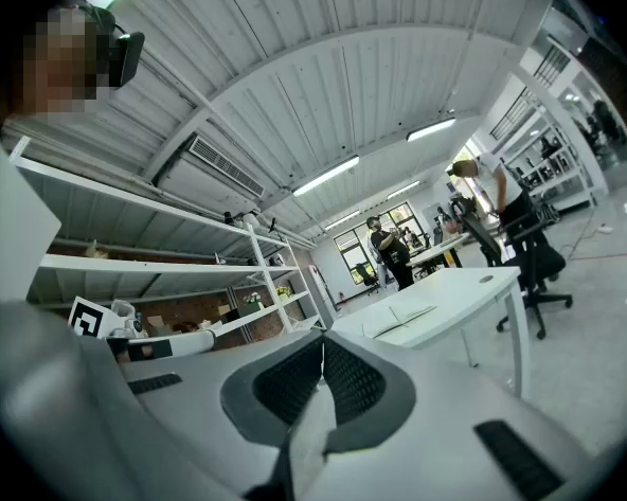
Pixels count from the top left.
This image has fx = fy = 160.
Prompt: Depth to the open white notebook seen at (400, 318), please. (in m) Tell me briefly.
Response: 0.52 m.

Prompt: which is nearer, the point at (306, 275) or the point at (243, 191)
Tell me briefly.
Response: The closer one is the point at (243, 191).

Prompt: Which one is closer to the lens, the point at (348, 326) or the point at (351, 250), in this image? Tell me briefly.
Response: That would be the point at (348, 326).

Prompt: Estimate the distance between the camera and the point at (305, 157). (in m) Tell me briefly.
Response: Roughly 2.36 m.

Prompt: What's the distance to the point at (323, 212) from the camera position (m)? Tell me briefly.
Response: Looks like 4.56 m.

